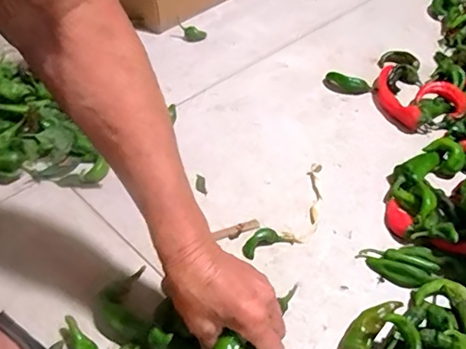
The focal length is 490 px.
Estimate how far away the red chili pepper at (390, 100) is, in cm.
70.8
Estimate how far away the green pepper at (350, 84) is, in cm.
73.5
